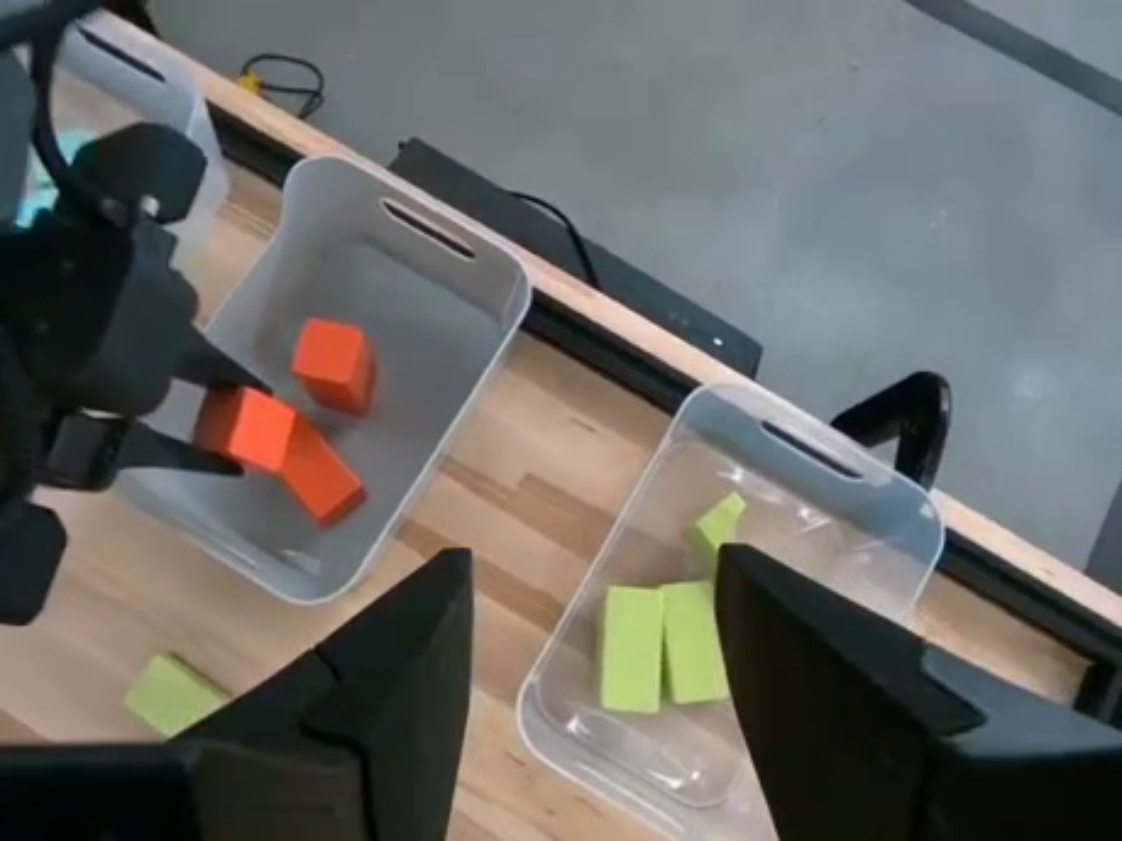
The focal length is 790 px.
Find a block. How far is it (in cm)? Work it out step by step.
Position in the image: (631, 602)
Endpoints: (631, 587), (631, 710)
Apparent span = 710 - 587 = 123 px
True span ≈ 6.0 cm
Depth = focal length × true span / apparent span = 790 × 6.0 / 123 = 38.5 cm
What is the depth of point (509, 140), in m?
1.498
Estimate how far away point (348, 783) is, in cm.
5.5
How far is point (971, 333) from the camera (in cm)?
144.4
